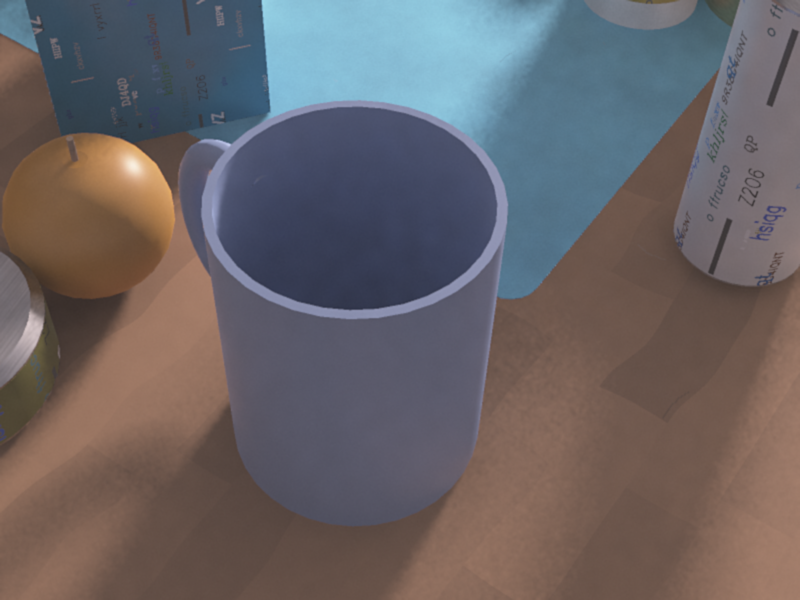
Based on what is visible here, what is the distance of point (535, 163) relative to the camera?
0.51m

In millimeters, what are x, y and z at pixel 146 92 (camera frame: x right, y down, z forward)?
(-107, -88, 491)

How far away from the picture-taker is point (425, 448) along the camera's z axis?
1.201 ft

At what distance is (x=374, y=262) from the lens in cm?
41.6

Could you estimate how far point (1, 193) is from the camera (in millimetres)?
488

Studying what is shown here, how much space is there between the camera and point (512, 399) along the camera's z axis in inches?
16.80

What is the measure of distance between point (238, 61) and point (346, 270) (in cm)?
12.9

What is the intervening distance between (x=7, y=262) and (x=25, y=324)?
0.101 ft

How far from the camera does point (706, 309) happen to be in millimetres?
457

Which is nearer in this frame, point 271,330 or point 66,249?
point 271,330

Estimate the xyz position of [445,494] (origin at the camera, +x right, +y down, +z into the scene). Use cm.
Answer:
(1.6, 6.7, 40.0)

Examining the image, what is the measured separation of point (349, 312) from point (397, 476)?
3.31 inches

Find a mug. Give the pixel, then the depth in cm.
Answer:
(351, 244), 40.9 cm

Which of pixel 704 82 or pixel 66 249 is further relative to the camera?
pixel 704 82

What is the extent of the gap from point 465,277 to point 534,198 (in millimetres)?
185

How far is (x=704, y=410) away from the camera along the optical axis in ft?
1.40

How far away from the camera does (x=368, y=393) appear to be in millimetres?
333

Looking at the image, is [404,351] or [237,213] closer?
[404,351]
